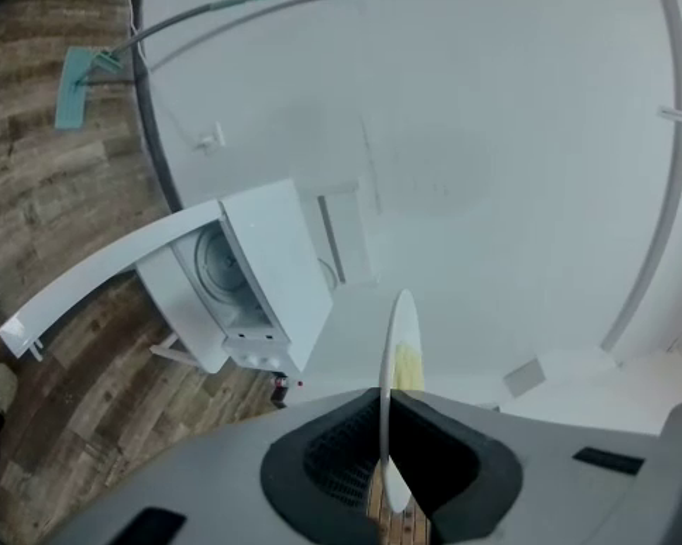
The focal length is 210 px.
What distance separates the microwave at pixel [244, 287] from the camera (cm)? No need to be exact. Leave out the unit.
65
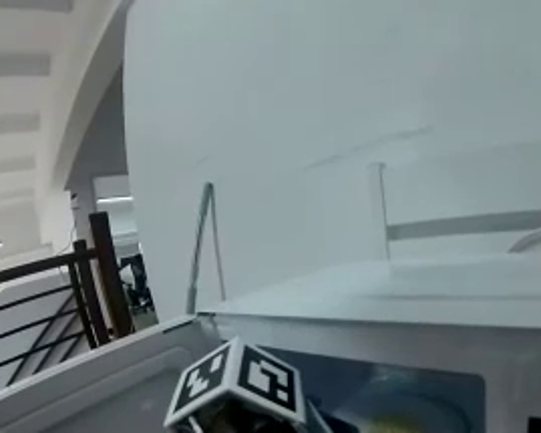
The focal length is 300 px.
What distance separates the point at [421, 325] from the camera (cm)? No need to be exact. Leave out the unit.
15
